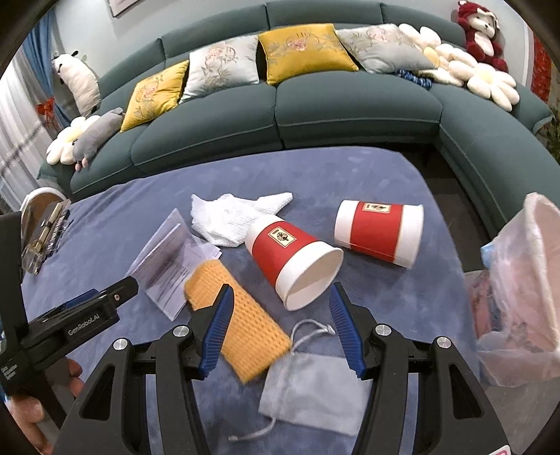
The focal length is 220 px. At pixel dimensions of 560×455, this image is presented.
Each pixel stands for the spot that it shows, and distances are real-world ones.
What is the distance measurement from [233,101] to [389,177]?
746 mm

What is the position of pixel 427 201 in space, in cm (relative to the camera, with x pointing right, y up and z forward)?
(21.3, 4.9, 26.3)

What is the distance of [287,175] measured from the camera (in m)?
0.339

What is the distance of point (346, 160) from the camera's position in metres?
0.340

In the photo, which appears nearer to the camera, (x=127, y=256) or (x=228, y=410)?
(x=228, y=410)

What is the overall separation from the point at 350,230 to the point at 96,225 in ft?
1.781

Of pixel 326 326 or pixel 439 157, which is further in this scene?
pixel 439 157

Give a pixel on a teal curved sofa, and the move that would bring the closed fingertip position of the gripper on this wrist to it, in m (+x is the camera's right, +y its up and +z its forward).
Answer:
(350, 105), offset (0.249, 0.508, 0.529)

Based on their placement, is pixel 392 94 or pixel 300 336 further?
pixel 392 94

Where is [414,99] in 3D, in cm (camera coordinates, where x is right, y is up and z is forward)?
(52.5, 53.5, 61.0)

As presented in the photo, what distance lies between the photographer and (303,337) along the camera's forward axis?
19.4 centimetres

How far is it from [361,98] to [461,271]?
71.3 cm

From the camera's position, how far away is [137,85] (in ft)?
3.030

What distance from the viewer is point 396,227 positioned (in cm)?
18.2

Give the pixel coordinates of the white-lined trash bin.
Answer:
(525, 291)

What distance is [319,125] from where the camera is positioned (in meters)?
0.719

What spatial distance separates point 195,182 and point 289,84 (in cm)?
70.3

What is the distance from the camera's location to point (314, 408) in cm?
14.7

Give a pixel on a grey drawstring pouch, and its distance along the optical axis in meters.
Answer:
(312, 396), 0.154 meters

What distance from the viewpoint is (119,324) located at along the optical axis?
0.751ft
